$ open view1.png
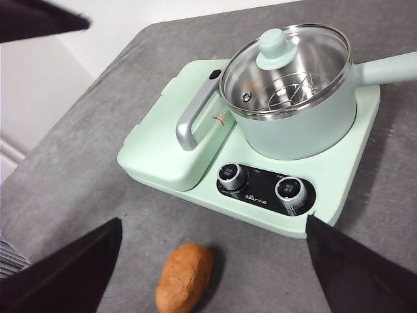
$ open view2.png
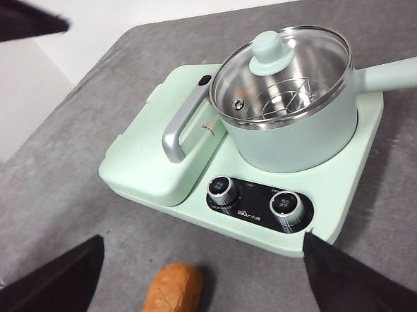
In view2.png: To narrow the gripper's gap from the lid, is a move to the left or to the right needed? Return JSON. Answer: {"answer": "right"}
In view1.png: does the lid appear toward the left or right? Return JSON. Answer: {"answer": "right"}
